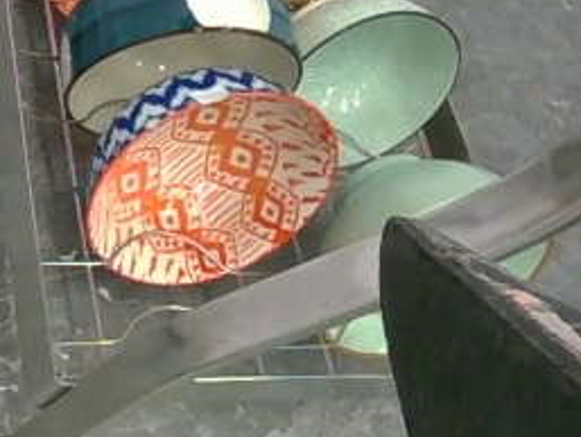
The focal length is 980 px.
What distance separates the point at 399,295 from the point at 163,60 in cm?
28.9

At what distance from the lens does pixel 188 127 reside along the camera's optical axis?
1.520 ft

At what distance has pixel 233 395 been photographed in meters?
0.505

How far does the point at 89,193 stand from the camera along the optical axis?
40.5cm

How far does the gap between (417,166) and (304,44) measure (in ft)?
0.281

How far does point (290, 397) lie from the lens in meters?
0.526

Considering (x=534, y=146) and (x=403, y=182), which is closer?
(x=403, y=182)

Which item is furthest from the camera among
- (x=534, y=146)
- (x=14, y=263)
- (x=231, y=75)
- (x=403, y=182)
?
(x=534, y=146)

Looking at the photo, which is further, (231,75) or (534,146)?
(534,146)

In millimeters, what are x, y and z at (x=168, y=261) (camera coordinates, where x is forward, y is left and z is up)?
(468, 59, -20)

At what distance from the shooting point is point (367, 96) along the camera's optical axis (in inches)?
22.39

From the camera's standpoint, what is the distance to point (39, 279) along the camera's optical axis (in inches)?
15.94

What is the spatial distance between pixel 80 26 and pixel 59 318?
5.50 inches

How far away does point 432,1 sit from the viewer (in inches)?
31.32

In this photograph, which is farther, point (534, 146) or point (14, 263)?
point (534, 146)

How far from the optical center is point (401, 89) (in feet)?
1.854

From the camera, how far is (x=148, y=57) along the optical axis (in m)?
0.413

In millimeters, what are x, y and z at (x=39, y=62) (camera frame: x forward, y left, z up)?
(524, 139, 86)

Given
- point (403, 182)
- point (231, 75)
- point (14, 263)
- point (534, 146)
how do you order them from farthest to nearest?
point (534, 146), point (403, 182), point (14, 263), point (231, 75)

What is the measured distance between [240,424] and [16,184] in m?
0.164

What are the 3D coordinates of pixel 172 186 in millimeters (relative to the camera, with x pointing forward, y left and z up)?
(478, 59, 15)

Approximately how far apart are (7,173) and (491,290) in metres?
0.375

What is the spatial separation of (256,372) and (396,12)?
0.198 metres
